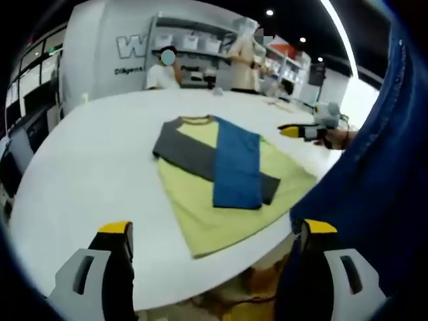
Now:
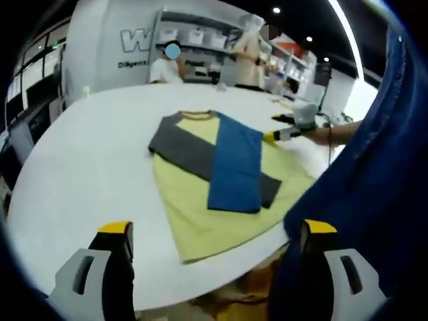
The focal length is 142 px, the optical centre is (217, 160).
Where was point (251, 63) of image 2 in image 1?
[246, 67]
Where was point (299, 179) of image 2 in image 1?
[298, 177]
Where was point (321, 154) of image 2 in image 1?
[319, 153]
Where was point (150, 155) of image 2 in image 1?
[155, 159]
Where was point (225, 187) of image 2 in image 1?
[228, 186]
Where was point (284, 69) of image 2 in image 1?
[279, 71]
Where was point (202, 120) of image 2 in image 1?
[202, 125]
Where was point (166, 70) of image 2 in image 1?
[163, 76]
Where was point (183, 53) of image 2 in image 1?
[178, 59]
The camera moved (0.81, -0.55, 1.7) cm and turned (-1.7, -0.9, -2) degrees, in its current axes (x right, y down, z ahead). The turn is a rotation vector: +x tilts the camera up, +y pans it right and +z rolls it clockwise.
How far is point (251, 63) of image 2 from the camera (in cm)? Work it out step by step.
Match in image 1: (246, 67)
Lens distortion: too large to triangulate
Depth ≈ 124.9 cm
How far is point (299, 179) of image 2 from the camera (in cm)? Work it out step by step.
Match in image 1: (298, 177)
Lens distortion: too large to triangulate
Depth ≈ 31.0 cm
